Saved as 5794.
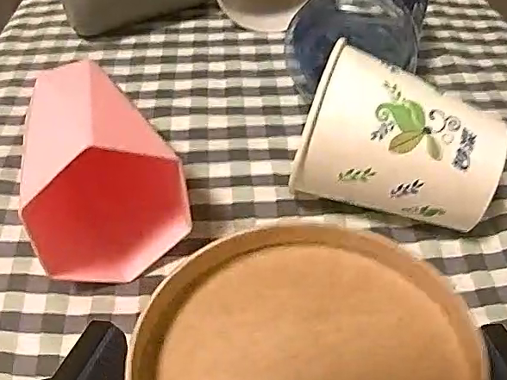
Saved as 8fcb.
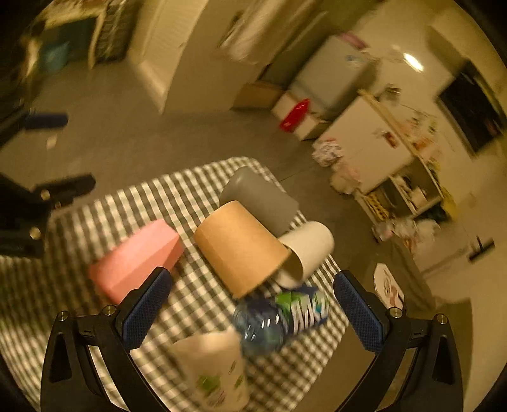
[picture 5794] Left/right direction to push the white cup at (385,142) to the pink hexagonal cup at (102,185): left.
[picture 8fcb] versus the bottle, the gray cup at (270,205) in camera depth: farther
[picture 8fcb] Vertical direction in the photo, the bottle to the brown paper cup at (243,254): up.
